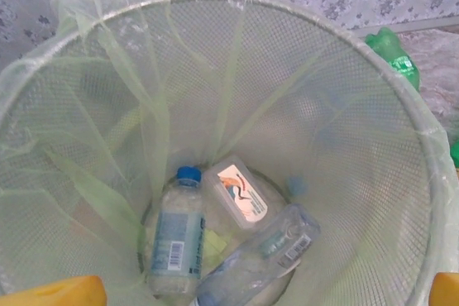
How far should the white label at 245,197 move left/right, up/down and forward/back, in the camera's frame, to reach where the blue-capped bottle at 177,251 is? In cm, please.
Answer:
left: 7.7 cm / down: 6.0 cm / back: 3.1 cm
Quick one: left or right to back the gripper off from the blue cap at 186,172?
Answer:
right
In the picture, does the path from the blue-capped bottle to the blue cap at 186,172 go down or up?
Answer:
up
